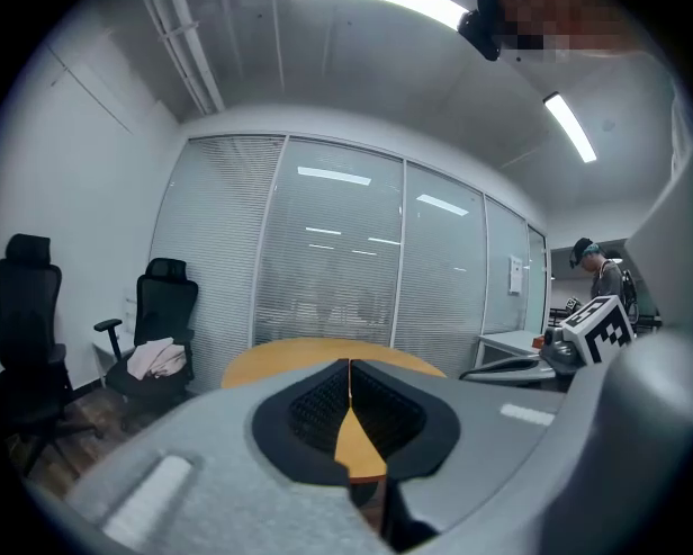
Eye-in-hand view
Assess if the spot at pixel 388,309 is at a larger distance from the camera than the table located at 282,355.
yes
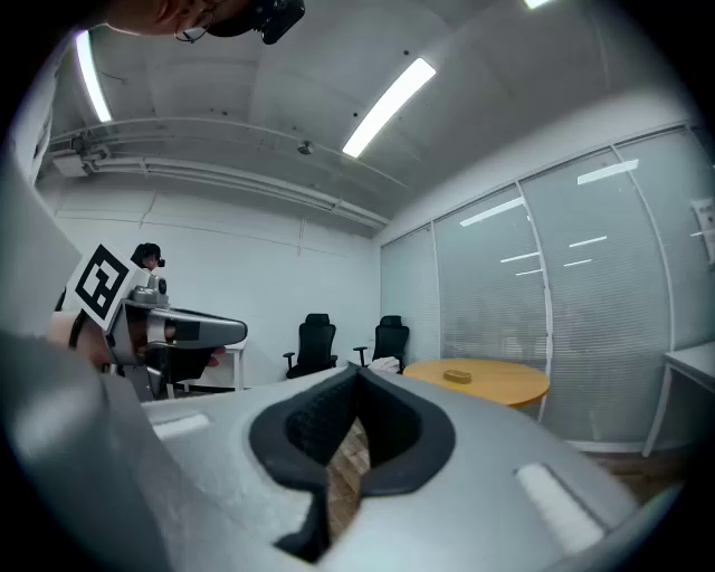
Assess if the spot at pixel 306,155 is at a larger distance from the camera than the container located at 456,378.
yes
